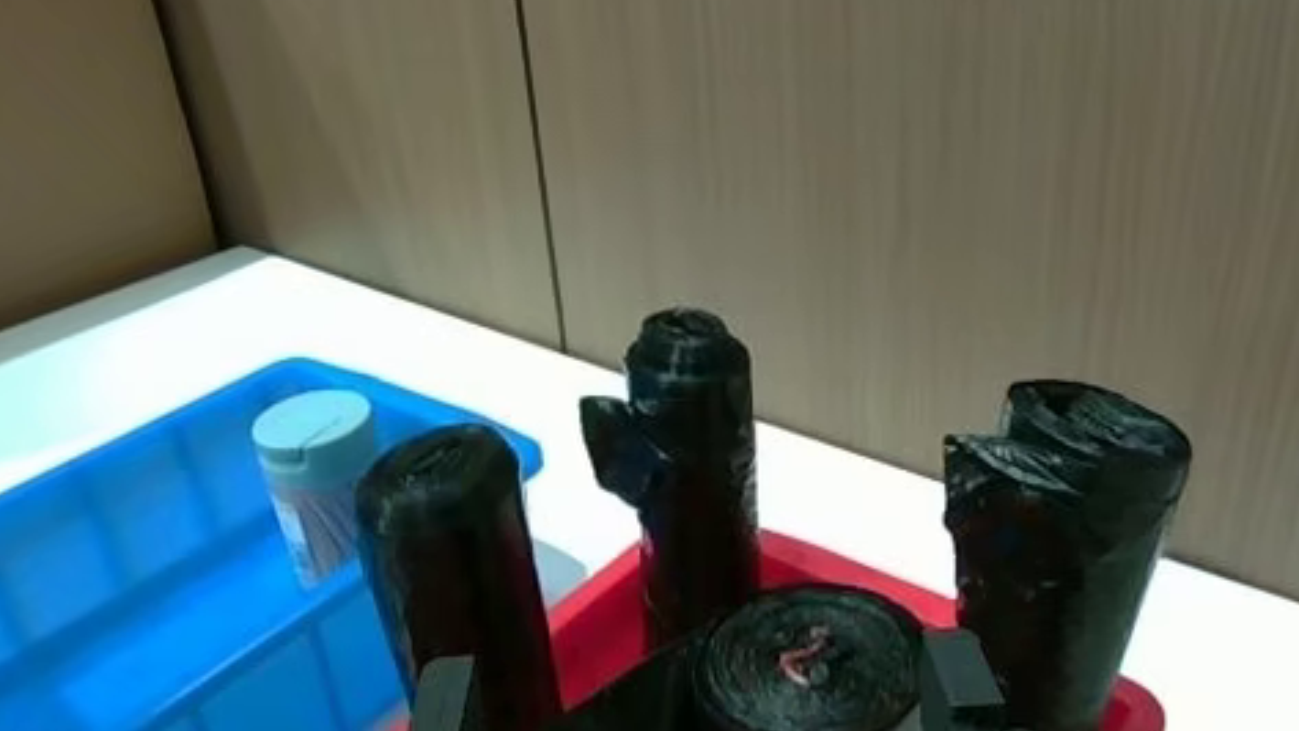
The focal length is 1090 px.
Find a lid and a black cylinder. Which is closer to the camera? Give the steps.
Lid: pixel (311, 438), depth: about 44.4 cm
Black cylinder: pixel (1061, 501), depth: about 25.5 cm
Compare the depths: 25.5 < 44.4
Answer: black cylinder
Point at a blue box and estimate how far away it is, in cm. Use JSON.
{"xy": [81, 680], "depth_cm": 44.2}
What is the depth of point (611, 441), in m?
0.337
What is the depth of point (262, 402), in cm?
52.8
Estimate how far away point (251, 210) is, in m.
0.888
